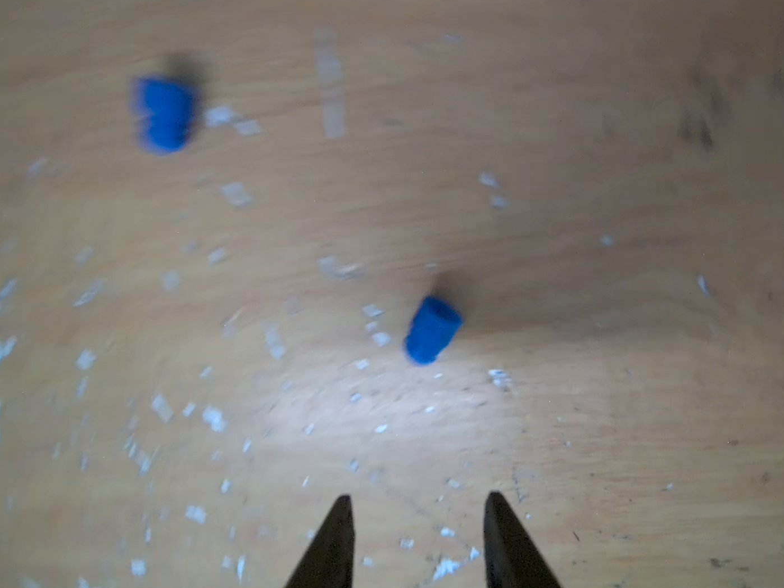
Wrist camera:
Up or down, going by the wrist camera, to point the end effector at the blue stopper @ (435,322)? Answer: up
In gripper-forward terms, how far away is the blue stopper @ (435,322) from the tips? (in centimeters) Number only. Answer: 5.0
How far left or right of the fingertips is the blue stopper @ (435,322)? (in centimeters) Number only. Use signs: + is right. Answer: 0.8
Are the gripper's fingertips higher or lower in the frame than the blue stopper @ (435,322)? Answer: lower
